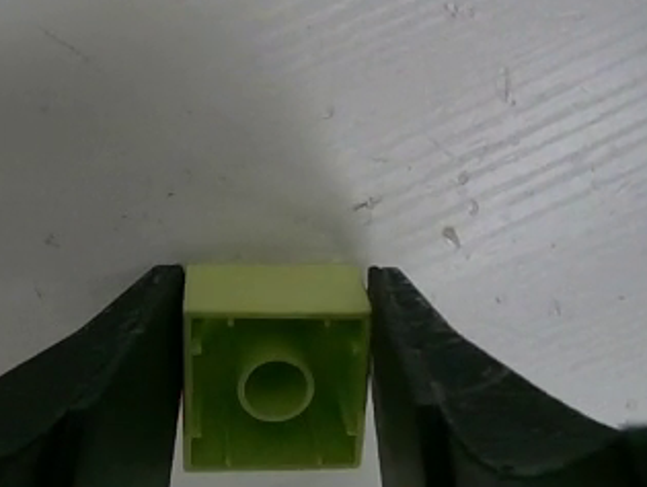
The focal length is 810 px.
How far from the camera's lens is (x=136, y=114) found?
0.139 m

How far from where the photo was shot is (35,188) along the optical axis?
140 millimetres

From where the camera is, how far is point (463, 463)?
6.6cm

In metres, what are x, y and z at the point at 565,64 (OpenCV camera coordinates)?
(0.045, -0.033, 0.149)

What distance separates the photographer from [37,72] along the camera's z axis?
0.437 ft

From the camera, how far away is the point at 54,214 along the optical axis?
0.468ft

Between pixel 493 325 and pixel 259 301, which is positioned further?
pixel 493 325

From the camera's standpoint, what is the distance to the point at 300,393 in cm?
13.7

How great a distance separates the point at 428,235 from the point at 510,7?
4.5 centimetres

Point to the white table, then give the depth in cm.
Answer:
(567, 1), 14.4 cm

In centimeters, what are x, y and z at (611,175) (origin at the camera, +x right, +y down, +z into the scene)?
(5.7, -1.3, 15.9)

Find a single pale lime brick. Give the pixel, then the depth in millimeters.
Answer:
[276, 393], 138 millimeters

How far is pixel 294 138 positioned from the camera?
0.476 ft

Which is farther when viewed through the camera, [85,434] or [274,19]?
[274,19]

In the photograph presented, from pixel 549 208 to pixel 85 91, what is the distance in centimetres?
9.1

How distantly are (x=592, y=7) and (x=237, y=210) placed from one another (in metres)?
0.075

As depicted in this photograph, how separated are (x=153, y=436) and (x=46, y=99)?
61mm

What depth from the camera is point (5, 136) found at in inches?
5.36

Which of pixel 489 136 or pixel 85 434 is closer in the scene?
pixel 85 434
